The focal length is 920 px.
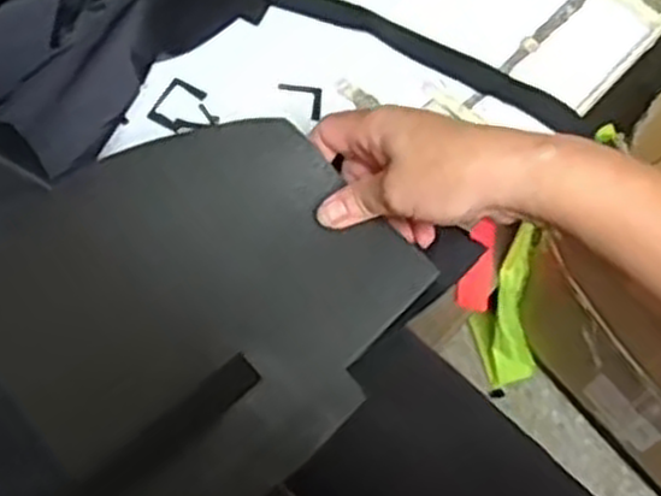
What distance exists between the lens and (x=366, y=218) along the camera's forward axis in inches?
19.79

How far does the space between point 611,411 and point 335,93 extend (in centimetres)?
69.2

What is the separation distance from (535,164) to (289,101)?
0.201m

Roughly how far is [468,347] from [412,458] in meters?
0.670

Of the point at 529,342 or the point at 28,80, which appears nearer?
the point at 28,80

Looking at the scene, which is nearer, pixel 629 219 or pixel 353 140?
pixel 629 219

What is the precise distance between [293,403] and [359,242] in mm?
103

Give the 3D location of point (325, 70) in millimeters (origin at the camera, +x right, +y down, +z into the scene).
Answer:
(-3, -114, 595)

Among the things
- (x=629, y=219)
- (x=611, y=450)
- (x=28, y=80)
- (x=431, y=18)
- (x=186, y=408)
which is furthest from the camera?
(x=611, y=450)

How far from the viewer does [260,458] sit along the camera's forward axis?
0.459 metres

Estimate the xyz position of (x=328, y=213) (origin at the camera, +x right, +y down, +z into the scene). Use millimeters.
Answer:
(-1, -19, 507)

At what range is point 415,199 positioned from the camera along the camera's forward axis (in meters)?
0.465

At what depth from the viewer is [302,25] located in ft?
1.976

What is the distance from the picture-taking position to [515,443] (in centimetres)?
62.3

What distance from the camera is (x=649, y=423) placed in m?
1.050

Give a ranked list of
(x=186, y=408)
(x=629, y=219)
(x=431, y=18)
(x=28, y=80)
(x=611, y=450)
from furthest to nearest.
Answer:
(x=611, y=450)
(x=431, y=18)
(x=28, y=80)
(x=186, y=408)
(x=629, y=219)

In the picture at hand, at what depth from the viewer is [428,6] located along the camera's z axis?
0.617 metres

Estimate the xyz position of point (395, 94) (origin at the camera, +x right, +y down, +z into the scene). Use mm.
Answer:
(42, -99, 594)

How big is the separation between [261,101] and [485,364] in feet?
2.542

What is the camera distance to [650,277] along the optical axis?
0.428 metres

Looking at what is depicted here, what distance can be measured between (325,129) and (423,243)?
84mm

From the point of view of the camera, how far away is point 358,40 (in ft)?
1.964

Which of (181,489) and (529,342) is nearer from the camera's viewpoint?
(181,489)
